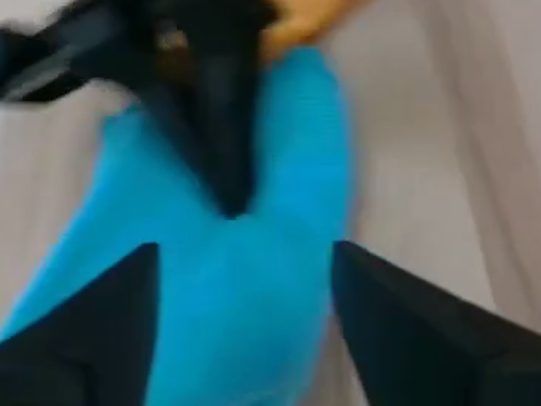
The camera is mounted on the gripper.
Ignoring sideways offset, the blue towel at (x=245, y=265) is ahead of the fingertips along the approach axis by 4.6 cm.
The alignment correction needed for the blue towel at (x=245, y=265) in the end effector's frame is 0.4 cm right and 2.6 cm down.
